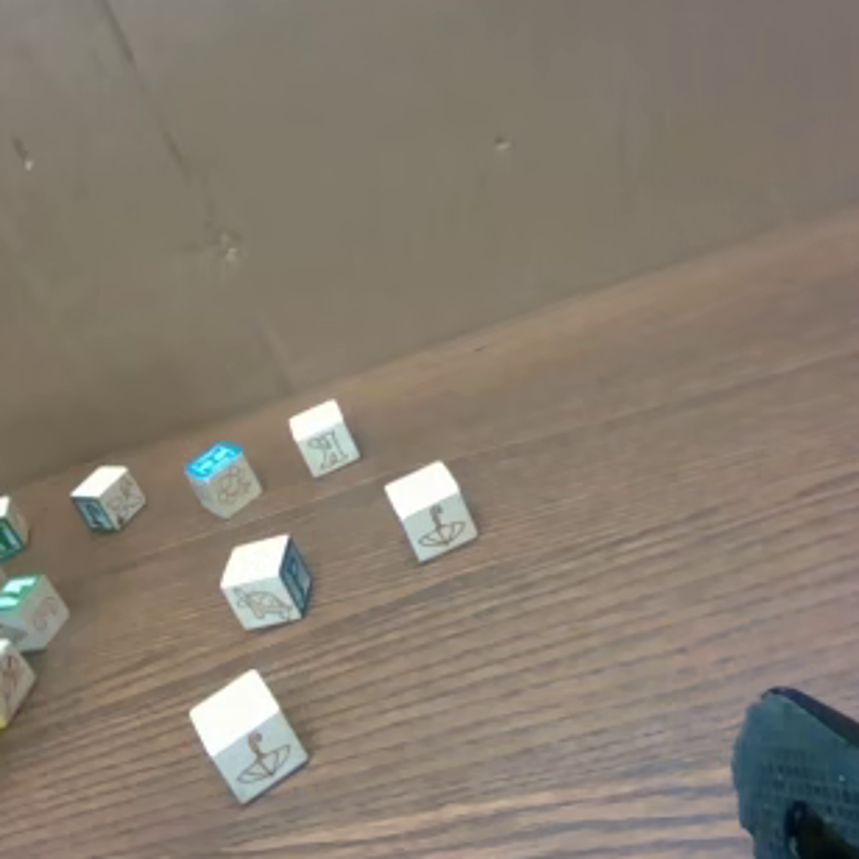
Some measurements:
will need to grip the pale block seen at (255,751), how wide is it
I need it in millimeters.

Around 30 mm.

